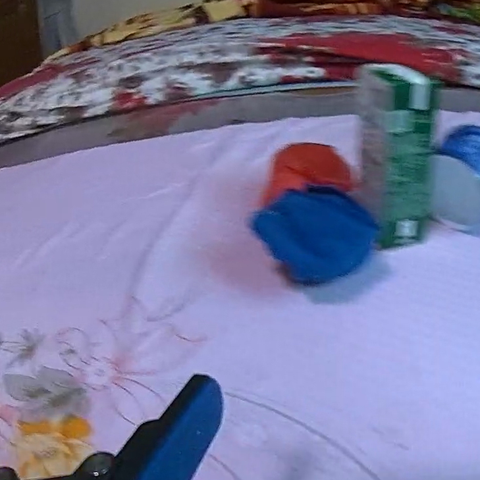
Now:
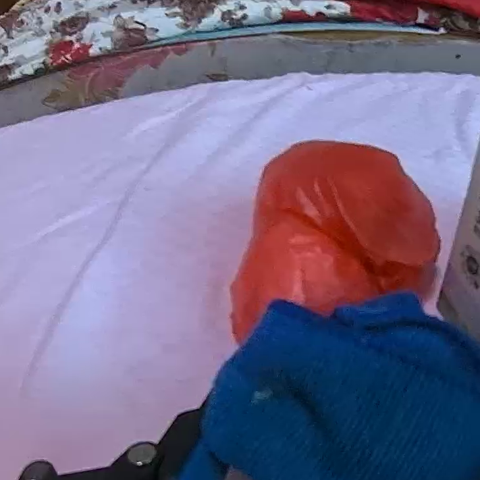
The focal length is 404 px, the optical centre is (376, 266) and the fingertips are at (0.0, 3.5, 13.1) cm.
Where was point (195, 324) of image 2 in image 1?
[241, 227]
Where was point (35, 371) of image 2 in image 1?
[151, 253]
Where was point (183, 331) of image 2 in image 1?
[234, 230]
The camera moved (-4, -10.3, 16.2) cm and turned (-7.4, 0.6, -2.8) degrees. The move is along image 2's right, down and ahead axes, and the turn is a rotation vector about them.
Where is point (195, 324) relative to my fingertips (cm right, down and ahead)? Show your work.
In image 1: (241, 227)
Lens distortion: significant, but it mostly cancels in the depth
Corrected for the turn = (241, 227) rotated by (7.4, -0.6, 2.8) degrees = (237, 166)
Shift in y = 166 - 324 = -158 px
Pixels from centre = 166 - 266 = -100 px
Depth = (focal length × move down - pixels from centre × move ahead) / shift = (404 × (-10.3) - (-100) × 16.2) / (-158) = (-4161.2 - (-1620)) / (-158) = -2541.2 / (-158) = 16.1 cm
Right of the camera ≈ -7.8 cm
Down from the camera ≈ 2.5 cm
Offset = (right, down, depth) - fingertips = (-7.8, 2.5, 16.1) - (0.0, 3.5, 13.1) = (-7.8, -1.0, 3.0) cm
If I closed now, would that point be between the fingertips? no
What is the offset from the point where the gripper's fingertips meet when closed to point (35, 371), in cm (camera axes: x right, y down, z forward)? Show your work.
In image 1: (151, 253)
Lens distortion: too large to triangulate
Estimated depth ≈ 12.3 cm
Right of the camera ≈ -14.6 cm
Down from the camera ≈ 4.5 cm
Offset = (right, down, depth) - fingertips = (-14.6, 4.5, 12.3) - (0.0, 3.5, 13.1) = (-14.6, 1.0, -0.8) cm
If I closed now, would that point be between the fingertips? no
